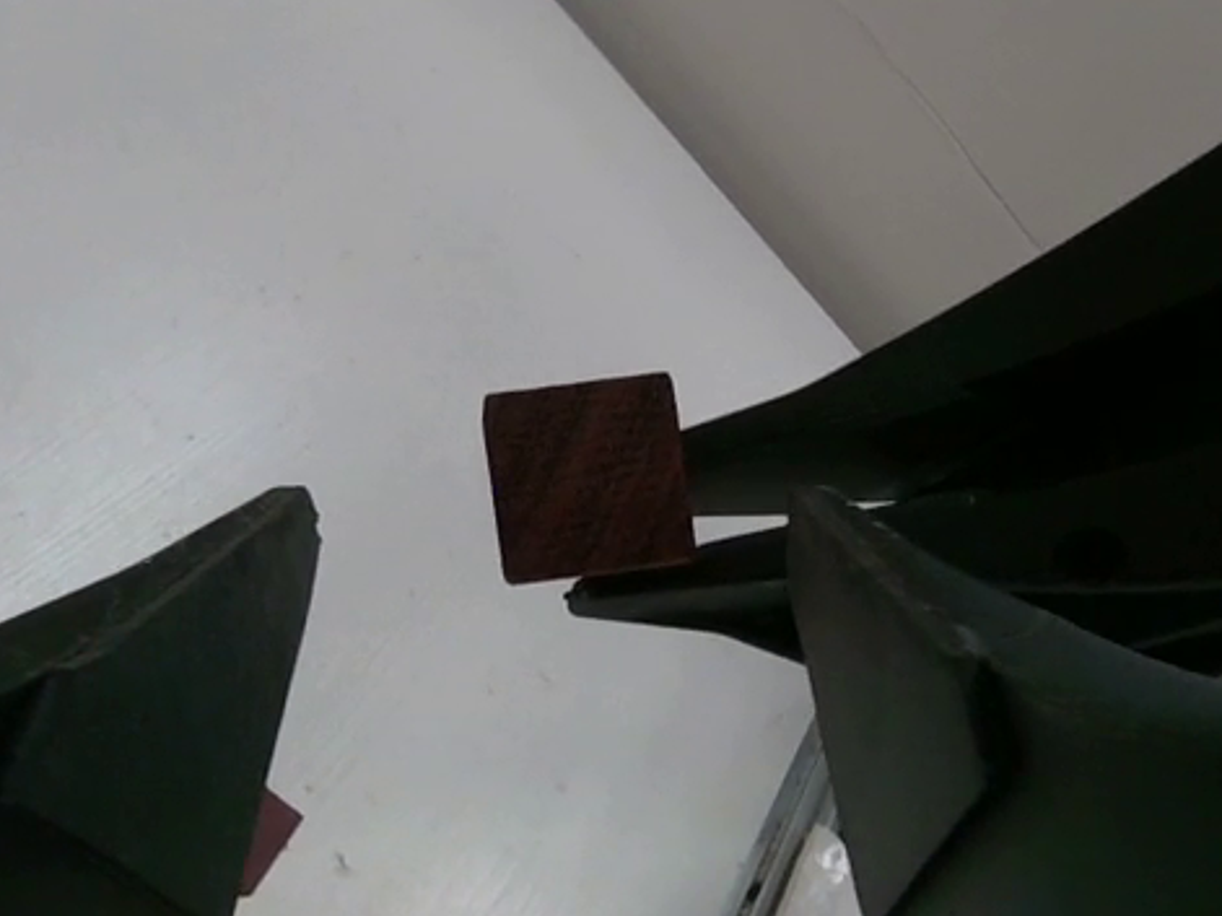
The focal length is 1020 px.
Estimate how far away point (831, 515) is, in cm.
12.7
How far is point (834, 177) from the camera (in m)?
0.81
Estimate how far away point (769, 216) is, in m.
0.85
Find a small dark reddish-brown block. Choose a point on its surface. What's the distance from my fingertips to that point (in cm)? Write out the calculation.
Where the fingertips would meet: pixel (543, 506), depth ≈ 14.9 cm
Small dark reddish-brown block: pixel (585, 458), depth ≈ 15.7 cm
Ahead = object depth - fingertip depth = 15.7 - 14.9 = 0.8 cm
Right of the fingertips ≈ 0.6 cm
Down from the fingertips ≈ -0.7 cm
Distance = √(ahead² + right² + down²) = √(0.8² + 0.6² + (-0.7)²) = 1.2 cm
